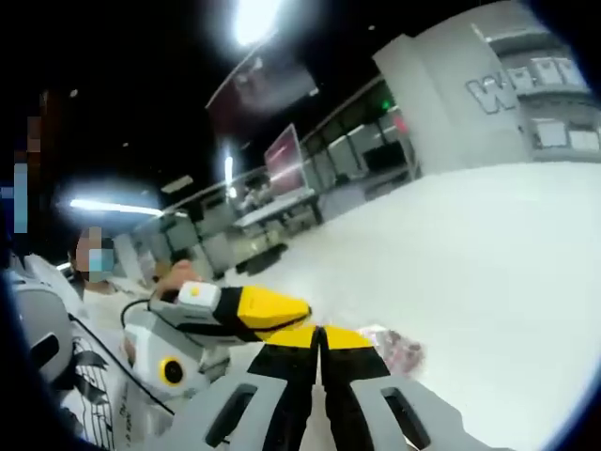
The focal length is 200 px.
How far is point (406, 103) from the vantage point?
6.879 ft

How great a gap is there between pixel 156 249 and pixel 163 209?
0.97 meters

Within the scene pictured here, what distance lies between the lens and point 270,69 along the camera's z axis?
510 mm

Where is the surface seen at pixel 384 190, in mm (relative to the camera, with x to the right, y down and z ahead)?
(876, -547, 2339)

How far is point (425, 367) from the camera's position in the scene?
0.366 ft

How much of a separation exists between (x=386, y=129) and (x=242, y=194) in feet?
11.38

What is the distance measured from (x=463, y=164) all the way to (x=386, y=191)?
1.13 metres

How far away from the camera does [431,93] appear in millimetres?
1735

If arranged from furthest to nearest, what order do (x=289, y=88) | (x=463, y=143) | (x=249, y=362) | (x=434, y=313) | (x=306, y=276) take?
(x=463, y=143)
(x=289, y=88)
(x=306, y=276)
(x=249, y=362)
(x=434, y=313)

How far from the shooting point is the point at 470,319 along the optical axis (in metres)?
0.13

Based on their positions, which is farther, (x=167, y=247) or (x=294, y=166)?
(x=167, y=247)

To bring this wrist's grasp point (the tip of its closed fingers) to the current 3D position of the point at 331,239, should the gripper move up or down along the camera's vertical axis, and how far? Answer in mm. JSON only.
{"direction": "up", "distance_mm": 42}

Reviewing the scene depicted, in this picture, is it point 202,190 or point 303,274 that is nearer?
point 303,274

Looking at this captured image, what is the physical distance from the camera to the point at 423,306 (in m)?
0.18

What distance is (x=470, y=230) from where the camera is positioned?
27.0cm

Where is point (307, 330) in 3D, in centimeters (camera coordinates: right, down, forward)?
(-0.4, 5.2, 10.0)

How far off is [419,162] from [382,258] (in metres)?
2.67

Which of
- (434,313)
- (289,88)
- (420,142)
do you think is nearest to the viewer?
(434,313)

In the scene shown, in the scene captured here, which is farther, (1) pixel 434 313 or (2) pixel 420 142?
(2) pixel 420 142

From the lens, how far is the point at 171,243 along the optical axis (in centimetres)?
384.1

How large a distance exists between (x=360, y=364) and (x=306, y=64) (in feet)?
2.30

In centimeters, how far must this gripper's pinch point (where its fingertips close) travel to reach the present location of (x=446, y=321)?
11.7

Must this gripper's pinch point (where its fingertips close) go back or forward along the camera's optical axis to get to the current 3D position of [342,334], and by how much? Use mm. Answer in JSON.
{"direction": "back", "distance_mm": 34}

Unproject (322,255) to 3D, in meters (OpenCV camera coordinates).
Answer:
(0.019, 0.047, 0.444)

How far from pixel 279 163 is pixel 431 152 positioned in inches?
91.96

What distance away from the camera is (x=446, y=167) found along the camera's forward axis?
2.08 m

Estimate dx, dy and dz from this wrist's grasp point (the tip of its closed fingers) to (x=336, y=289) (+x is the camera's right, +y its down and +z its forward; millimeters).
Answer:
(22, 26, 156)
